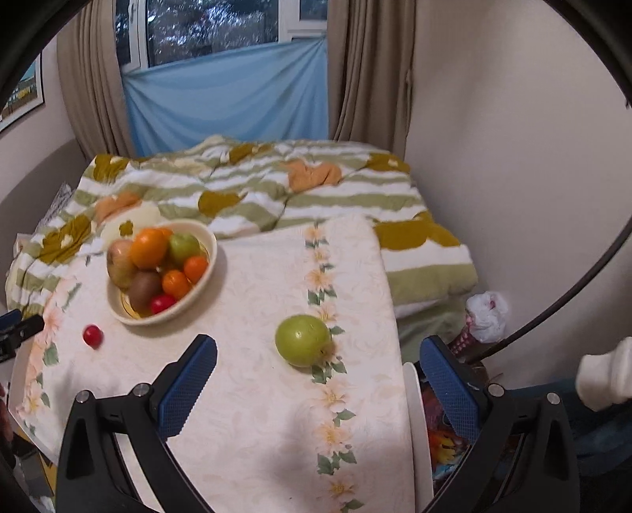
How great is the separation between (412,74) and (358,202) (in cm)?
86.3

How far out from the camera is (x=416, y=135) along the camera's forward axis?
1.005 metres

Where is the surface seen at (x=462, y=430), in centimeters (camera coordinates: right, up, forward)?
(5.1, -5.7, 5.9)

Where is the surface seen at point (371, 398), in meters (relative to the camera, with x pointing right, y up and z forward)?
(0.055, -0.129, 0.215)

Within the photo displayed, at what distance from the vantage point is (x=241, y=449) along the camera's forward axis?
179 millimetres

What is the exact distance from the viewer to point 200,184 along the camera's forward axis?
79.1 cm

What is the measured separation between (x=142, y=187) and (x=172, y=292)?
0.802 meters

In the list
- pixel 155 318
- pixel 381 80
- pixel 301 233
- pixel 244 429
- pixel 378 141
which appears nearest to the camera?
pixel 244 429

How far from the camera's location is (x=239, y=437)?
7.41 inches

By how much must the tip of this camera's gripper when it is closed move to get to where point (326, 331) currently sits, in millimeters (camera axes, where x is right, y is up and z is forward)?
(8, -23, 99)

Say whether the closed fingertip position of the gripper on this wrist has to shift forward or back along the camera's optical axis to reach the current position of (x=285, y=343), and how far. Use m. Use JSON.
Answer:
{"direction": "forward", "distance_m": 0.093}

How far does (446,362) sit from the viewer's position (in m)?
0.080

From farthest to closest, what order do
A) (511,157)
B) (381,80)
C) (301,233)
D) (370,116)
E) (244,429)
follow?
(370,116) → (381,80) → (511,157) → (301,233) → (244,429)

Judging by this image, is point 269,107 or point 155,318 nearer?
point 155,318

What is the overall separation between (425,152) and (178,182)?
1.091 metres

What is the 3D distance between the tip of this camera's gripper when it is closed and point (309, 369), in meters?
0.132

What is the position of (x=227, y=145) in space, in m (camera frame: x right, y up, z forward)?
(-0.452, 0.626, 1.054)

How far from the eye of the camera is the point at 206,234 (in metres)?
0.339

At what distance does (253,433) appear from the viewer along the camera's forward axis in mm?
192

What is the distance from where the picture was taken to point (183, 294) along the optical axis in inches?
10.98

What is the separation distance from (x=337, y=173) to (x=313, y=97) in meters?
0.740

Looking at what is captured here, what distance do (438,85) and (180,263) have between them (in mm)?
1111

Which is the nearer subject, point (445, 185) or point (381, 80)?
point (445, 185)

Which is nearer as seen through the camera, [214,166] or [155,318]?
[155,318]

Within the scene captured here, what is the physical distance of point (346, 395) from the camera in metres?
0.221

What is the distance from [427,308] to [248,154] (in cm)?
100.4

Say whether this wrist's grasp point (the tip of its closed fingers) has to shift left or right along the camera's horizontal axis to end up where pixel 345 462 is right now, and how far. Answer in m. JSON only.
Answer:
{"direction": "right", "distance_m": 0.026}
